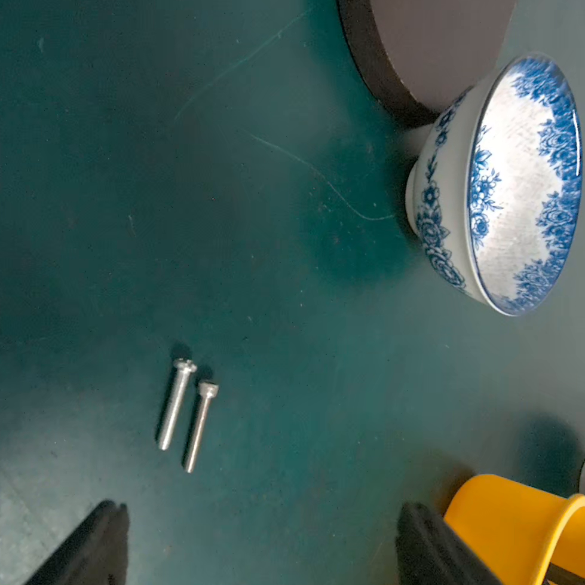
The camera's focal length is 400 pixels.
| end effector to the screw at (184, 367) axial | 6 cm |
